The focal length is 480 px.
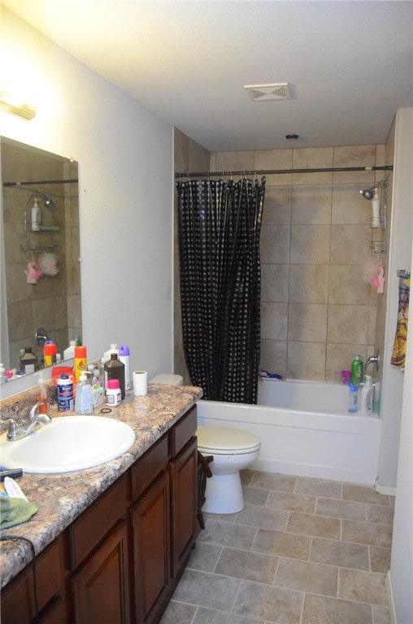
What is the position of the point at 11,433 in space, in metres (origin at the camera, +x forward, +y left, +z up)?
(1.54, 0.62, -0.39)

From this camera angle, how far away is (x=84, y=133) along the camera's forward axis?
2.20 metres

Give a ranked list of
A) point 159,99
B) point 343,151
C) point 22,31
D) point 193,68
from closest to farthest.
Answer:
point 22,31, point 193,68, point 159,99, point 343,151

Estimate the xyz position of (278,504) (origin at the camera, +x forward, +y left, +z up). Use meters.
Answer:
(2.87, -0.43, -1.14)

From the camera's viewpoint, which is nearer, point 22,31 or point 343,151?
point 22,31

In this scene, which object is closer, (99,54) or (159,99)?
(99,54)

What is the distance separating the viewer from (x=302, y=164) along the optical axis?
12.8ft

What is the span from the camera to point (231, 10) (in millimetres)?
1660

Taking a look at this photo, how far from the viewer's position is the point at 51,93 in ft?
6.39

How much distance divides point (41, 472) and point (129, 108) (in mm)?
1974

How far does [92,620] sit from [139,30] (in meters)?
1.97

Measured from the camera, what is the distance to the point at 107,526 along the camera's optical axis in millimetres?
1450

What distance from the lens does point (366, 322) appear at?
12.8 feet

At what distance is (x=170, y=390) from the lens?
7.24ft

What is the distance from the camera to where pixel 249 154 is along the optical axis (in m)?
4.01

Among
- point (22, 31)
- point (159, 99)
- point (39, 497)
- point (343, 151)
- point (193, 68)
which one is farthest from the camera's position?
point (343, 151)

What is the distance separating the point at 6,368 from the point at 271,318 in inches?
107

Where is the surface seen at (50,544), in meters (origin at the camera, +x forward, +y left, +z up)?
(1.17, 0.38, -0.56)

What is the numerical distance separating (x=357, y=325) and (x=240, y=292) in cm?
118

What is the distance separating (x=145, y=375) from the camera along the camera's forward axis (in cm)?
213

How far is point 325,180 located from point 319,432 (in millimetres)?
1989

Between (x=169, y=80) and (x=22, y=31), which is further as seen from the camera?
(x=169, y=80)

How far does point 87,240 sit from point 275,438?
6.03 feet
